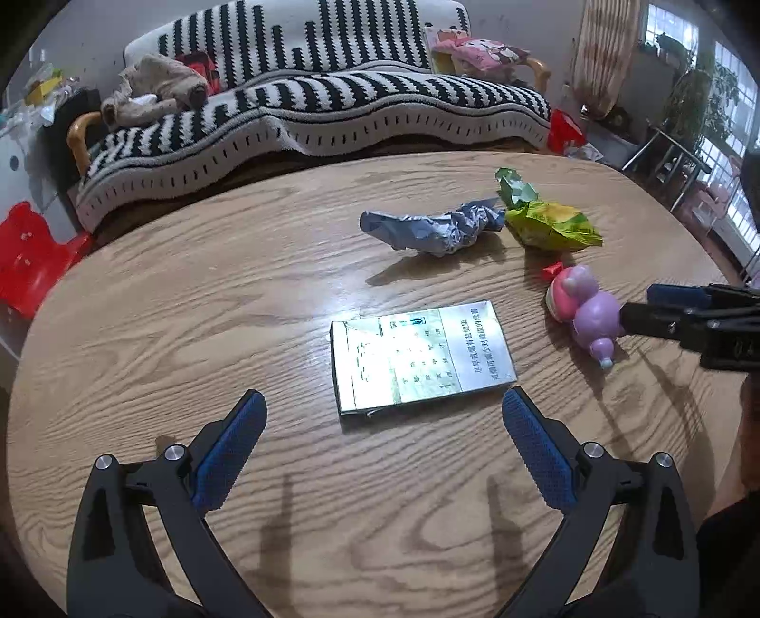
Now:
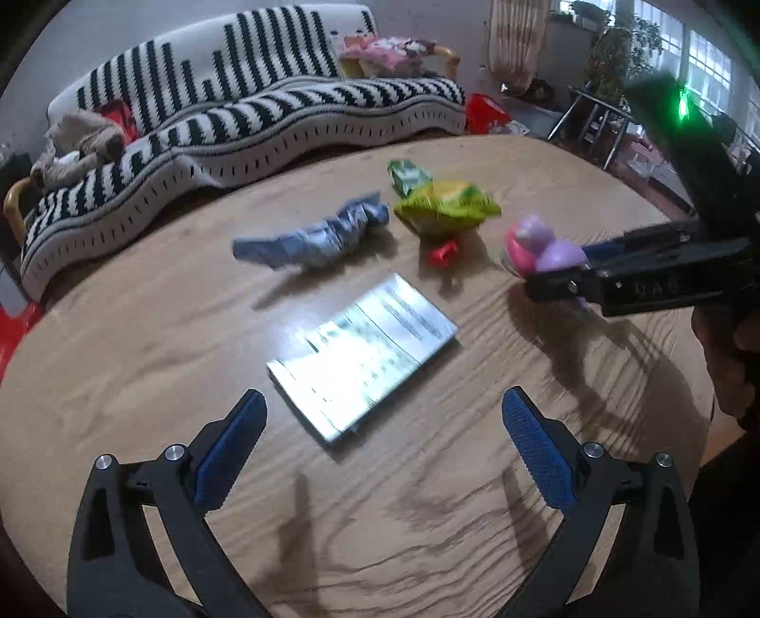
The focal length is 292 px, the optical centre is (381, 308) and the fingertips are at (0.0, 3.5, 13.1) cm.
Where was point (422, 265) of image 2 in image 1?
[527, 275]
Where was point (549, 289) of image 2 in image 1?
[650, 325]
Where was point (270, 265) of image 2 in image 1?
[393, 243]
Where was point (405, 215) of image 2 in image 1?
[515, 224]
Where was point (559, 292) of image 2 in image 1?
[657, 330]
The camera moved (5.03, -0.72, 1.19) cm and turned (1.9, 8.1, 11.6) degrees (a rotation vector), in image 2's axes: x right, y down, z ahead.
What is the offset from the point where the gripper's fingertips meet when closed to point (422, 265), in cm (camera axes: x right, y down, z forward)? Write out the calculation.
In image 1: (527, 275)
Lens distortion: too large to triangulate
Depth by eye ≈ 22.7 cm
Right of the camera = (x − centre x) × depth ÷ focal length = (422 − 381) × 22.7 ÷ 292 = 3.2 cm
Down from the camera = (y − centre y) × depth ÷ focal length = (265 − 308) × 22.7 ÷ 292 = -3.3 cm
Offset = (right, down, depth) − fingertips = (3.2, -3.3, 22.7) − (0.0, 3.5, 13.1) = (3.2, -6.8, 9.6) cm
Is that point where the fingertips would close? no
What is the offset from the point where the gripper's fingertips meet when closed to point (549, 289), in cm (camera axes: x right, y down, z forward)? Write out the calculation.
In image 1: (650, 325)
Lens distortion: too large to triangulate
Depth by eye ≈ 15.1 cm
Right of the camera ≈ 9.9 cm
Down from the camera ≈ -1.1 cm
Offset = (right, down, depth) − fingertips = (9.9, -1.1, 15.1) − (0.0, 3.5, 13.1) = (9.9, -4.6, 2.0) cm
Is that point where the fingertips would close? no
